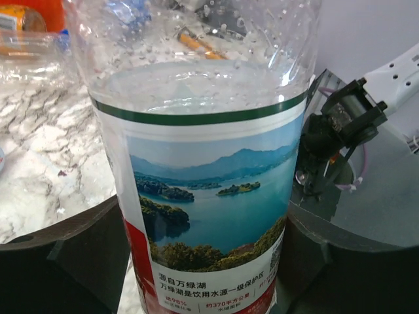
- Measure the sideways offset of the lake-picture label at <209, 196> from the jaws. (Unit: meters) Use signs: + is right.
= +0.006
